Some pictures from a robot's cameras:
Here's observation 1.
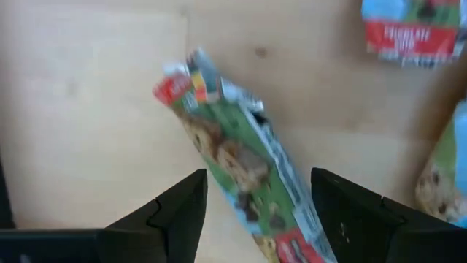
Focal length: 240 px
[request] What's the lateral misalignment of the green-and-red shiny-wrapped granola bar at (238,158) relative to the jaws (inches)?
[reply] 0.3 left
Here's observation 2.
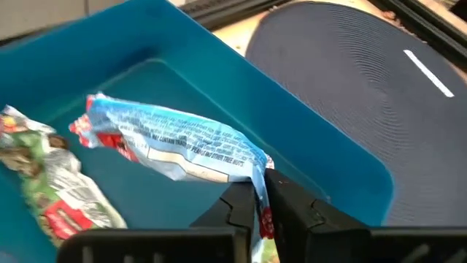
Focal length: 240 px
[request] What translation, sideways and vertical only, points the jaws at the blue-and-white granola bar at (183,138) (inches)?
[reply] 1.3 left, 0.8 up
